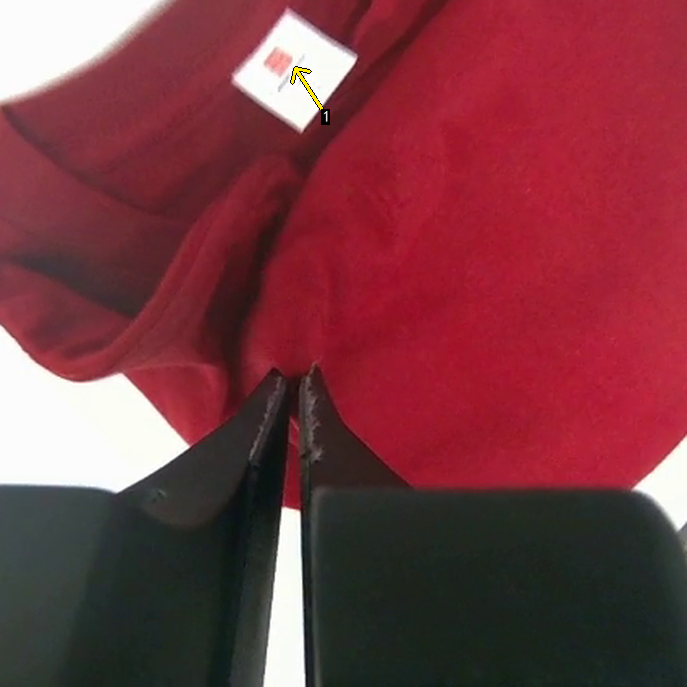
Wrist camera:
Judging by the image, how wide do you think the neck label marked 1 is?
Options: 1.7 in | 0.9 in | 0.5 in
0.9 in
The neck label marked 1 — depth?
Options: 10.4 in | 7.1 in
7.1 in
